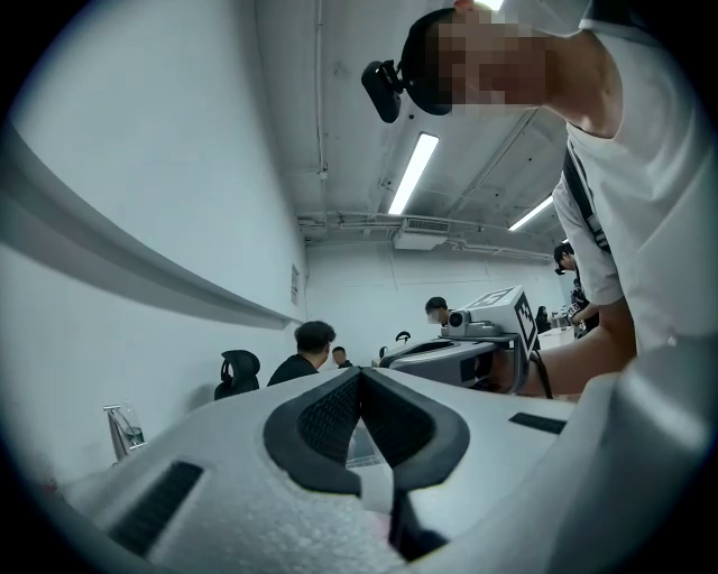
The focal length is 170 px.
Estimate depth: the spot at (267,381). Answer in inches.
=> Approximately 57.5 in.
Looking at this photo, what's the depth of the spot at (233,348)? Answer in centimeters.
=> Roughly 102.8 cm.
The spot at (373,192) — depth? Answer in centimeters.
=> Its depth is about 243.7 cm.
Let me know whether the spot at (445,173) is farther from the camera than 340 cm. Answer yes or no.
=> no
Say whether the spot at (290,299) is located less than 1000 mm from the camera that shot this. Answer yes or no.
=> no
